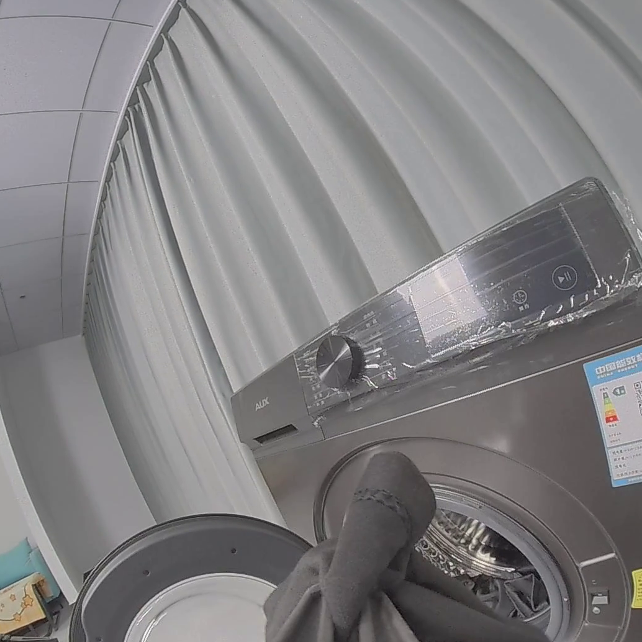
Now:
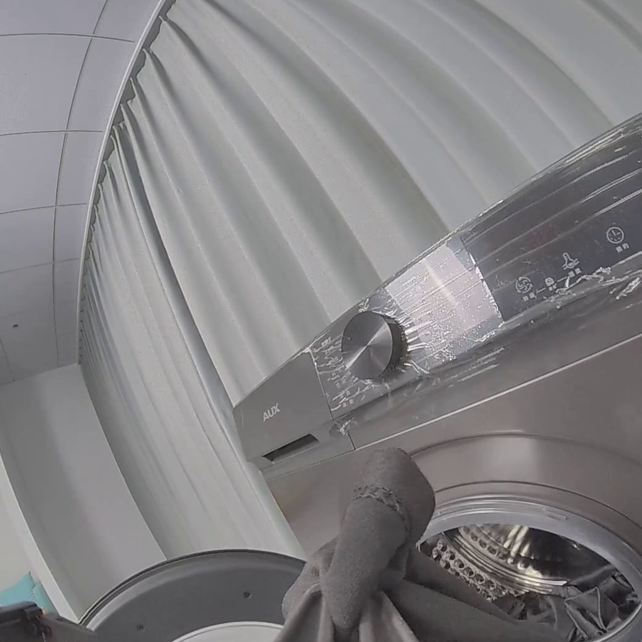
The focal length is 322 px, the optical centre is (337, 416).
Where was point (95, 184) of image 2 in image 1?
[108, 162]
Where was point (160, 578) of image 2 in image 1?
[155, 538]
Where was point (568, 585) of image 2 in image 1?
[515, 571]
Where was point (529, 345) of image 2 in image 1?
[451, 374]
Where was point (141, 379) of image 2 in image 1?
[145, 355]
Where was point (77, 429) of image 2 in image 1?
[79, 400]
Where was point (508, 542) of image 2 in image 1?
[470, 531]
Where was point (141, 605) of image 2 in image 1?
[147, 555]
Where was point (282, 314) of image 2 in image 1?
[282, 308]
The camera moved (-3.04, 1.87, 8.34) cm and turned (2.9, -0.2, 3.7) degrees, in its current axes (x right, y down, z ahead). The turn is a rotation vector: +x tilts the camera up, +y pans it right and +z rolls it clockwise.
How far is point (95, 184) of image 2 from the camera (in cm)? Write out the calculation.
In image 1: (108, 162)
Lens distortion: too large to triangulate
Depth ≈ 160.3 cm
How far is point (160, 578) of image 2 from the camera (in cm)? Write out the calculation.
In image 1: (155, 538)
Lens distortion: too large to triangulate
Depth ≈ 31.4 cm
